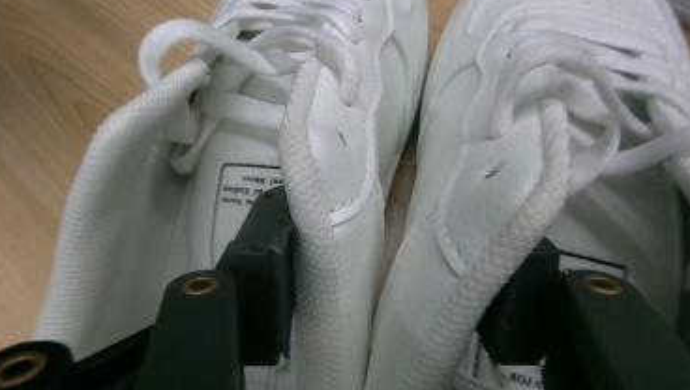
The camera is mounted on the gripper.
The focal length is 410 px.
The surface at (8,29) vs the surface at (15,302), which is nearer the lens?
surface at (15,302)
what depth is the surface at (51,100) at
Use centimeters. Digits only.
22.1
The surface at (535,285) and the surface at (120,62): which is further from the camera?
surface at (120,62)
